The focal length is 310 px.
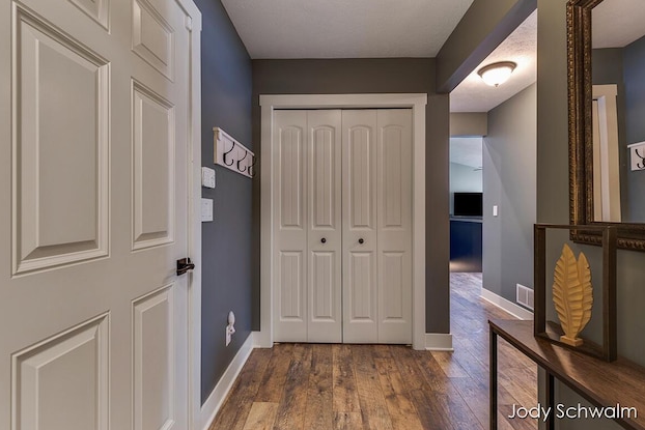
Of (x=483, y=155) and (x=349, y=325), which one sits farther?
(x=483, y=155)

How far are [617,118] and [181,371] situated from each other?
6.15 feet

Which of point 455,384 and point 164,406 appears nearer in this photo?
point 164,406

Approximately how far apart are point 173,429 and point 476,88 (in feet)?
12.1

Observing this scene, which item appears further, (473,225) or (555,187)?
(473,225)

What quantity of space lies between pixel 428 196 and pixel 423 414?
1.55 meters

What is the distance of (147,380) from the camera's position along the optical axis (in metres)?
1.11

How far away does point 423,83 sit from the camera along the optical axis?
2576 millimetres

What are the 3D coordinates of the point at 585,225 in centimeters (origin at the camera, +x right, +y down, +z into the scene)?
(89, 3, 105)

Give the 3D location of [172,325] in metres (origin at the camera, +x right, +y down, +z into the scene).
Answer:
(-0.63, 0.47, 1.30)

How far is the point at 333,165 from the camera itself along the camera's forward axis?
2656 millimetres

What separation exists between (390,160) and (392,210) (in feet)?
1.42

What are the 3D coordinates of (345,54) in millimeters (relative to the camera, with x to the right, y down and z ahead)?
(189, -1308, 2503)

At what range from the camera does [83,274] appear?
811mm

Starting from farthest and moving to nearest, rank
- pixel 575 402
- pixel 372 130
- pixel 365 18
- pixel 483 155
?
pixel 483 155 → pixel 372 130 → pixel 365 18 → pixel 575 402

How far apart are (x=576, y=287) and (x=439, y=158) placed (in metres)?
1.72

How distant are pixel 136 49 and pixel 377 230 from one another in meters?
2.08

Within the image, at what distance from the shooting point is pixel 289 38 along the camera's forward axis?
2277mm

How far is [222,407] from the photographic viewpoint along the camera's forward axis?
1.78 meters

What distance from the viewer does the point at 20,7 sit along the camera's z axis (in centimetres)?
64

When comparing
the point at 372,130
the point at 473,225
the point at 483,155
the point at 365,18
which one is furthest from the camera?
the point at 473,225

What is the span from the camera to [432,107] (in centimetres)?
258

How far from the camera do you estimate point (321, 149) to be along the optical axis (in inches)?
105
